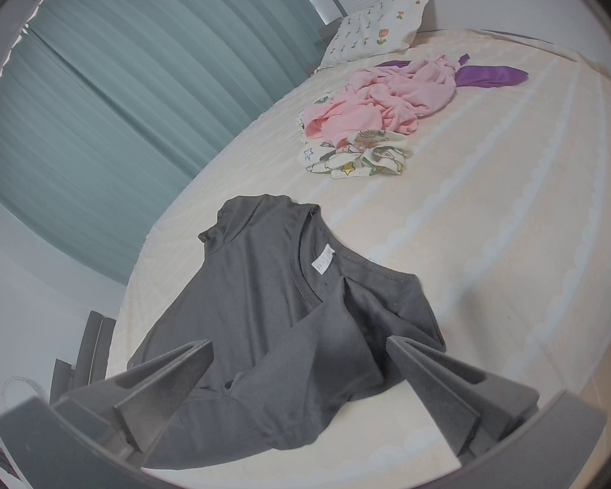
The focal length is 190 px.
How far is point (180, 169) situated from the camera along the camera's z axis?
1.317 m

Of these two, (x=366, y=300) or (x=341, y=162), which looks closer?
(x=366, y=300)

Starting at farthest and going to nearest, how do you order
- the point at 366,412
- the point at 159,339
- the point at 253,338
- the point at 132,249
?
1. the point at 132,249
2. the point at 159,339
3. the point at 253,338
4. the point at 366,412

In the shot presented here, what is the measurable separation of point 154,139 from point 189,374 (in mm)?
1731

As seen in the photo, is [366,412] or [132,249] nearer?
[366,412]

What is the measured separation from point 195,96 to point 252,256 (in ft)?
4.876

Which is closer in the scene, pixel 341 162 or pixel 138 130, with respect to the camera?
pixel 341 162

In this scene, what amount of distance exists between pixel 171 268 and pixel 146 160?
1.322 metres

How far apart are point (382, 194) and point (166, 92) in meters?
1.632

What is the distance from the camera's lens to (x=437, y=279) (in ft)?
0.483

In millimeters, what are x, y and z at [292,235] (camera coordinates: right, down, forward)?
(-18, -12, 262)

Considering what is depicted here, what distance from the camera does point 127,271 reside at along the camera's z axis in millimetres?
1675

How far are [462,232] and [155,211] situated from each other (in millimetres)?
2023

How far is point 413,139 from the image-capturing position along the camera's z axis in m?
0.246

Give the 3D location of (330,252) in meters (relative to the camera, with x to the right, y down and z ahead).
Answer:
(0.029, 0.009, 0.215)

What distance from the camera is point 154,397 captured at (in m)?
0.041

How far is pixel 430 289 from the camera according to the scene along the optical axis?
0.147 meters

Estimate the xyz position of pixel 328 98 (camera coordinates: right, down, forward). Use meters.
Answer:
(0.054, -0.322, 0.359)

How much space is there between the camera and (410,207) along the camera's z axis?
198 millimetres

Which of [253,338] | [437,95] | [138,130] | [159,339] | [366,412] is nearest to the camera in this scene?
[366,412]

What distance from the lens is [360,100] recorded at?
0.279 metres

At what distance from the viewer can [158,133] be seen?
1079mm

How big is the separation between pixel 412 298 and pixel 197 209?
70.0 cm
